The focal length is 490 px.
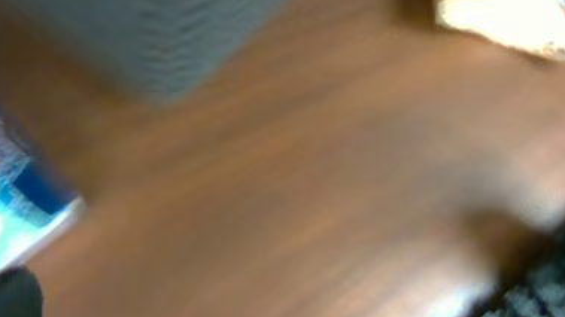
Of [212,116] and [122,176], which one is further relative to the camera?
[212,116]

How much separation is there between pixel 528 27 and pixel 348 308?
0.404 metres

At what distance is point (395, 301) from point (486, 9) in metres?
0.346

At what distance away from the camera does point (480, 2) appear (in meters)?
0.536

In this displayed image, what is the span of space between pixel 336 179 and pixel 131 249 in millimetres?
195

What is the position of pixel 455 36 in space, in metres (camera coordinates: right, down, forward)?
(0.215, -0.152, 0.576)

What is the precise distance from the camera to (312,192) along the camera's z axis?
0.471 meters

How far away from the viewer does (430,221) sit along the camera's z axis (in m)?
0.488

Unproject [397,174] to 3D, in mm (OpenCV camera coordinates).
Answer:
(120, 17, 497)

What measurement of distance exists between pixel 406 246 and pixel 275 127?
0.573 ft

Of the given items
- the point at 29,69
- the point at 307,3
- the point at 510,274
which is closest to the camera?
the point at 29,69

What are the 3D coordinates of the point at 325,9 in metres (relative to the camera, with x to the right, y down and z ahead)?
(0.050, -0.172, 0.545)

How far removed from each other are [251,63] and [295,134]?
8.9 cm

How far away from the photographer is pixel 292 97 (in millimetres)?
499

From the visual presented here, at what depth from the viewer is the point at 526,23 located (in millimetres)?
561

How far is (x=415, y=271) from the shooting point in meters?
0.467

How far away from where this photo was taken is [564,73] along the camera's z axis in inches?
23.59

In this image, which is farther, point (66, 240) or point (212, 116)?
point (212, 116)

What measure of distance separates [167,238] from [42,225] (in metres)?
0.101

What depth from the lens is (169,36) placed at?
31.3 cm

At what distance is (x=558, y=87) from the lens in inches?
23.20

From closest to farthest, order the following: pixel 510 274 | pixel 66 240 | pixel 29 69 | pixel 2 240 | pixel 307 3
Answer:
pixel 2 240 → pixel 66 240 → pixel 29 69 → pixel 510 274 → pixel 307 3

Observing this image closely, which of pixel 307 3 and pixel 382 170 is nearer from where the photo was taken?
pixel 382 170
